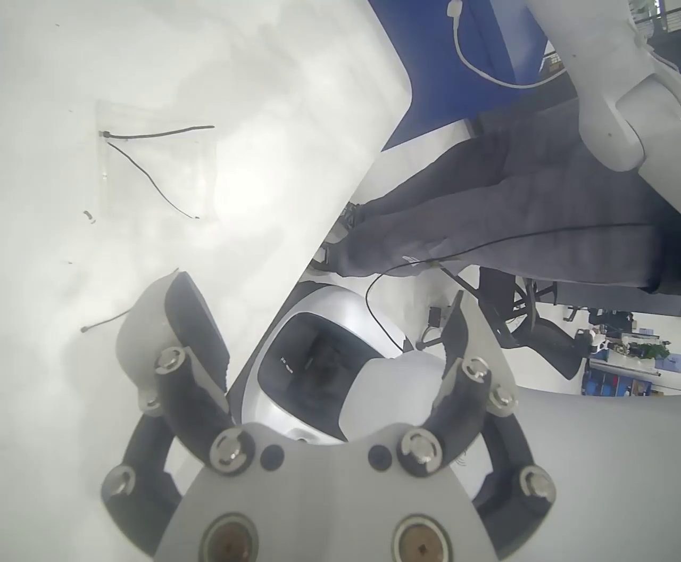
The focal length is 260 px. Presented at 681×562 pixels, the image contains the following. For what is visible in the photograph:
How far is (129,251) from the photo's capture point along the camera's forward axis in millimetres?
232

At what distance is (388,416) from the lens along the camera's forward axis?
35.8 cm

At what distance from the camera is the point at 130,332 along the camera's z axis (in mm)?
81

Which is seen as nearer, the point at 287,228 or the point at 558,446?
the point at 558,446

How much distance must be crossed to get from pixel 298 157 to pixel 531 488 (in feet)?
1.19

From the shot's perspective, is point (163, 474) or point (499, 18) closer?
point (163, 474)

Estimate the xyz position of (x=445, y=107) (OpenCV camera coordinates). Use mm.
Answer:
(253, -383, 544)

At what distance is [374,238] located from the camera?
775 mm

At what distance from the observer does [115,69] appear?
21.1 centimetres

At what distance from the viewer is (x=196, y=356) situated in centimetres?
7.9

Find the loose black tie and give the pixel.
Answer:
(148, 174)

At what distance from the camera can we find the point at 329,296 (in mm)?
840

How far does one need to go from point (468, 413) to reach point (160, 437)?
0.09 metres

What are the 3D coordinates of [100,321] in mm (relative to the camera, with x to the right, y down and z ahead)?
(-210, 37, 222)

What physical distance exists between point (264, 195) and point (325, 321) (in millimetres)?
555

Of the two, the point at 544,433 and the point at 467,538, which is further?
the point at 544,433

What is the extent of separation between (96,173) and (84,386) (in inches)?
7.52

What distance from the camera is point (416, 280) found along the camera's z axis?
1.67 metres
